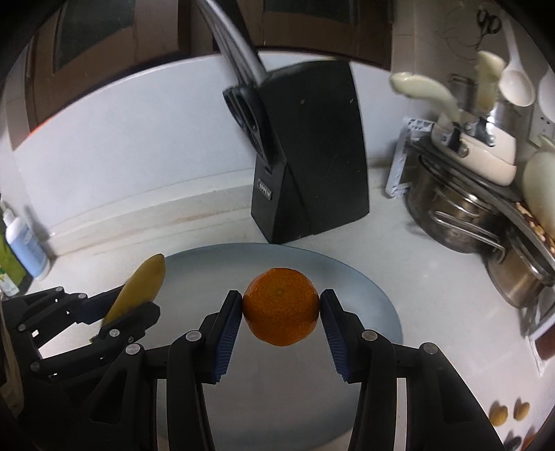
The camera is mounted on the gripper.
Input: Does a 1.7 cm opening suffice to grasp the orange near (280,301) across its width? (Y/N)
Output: N
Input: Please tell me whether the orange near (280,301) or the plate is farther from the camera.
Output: the plate
